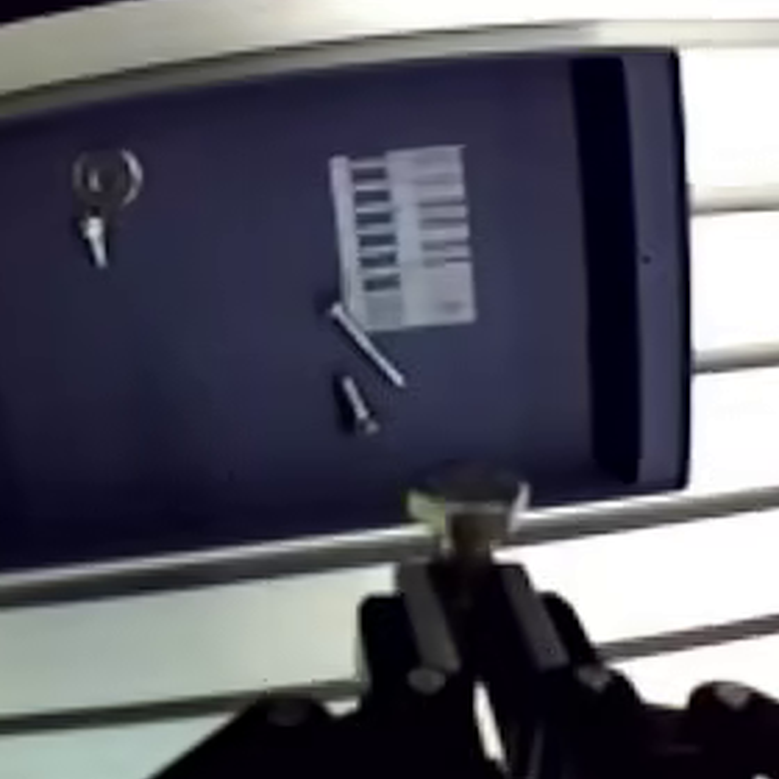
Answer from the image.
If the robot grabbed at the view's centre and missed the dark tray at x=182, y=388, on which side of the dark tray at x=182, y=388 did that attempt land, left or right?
right
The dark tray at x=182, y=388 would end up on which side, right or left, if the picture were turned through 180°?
right
